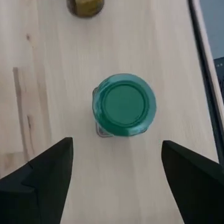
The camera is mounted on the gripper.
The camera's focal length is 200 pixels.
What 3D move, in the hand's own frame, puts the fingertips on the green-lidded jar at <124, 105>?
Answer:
0.3 inches right; 0.5 inches up; 1.5 inches forward.
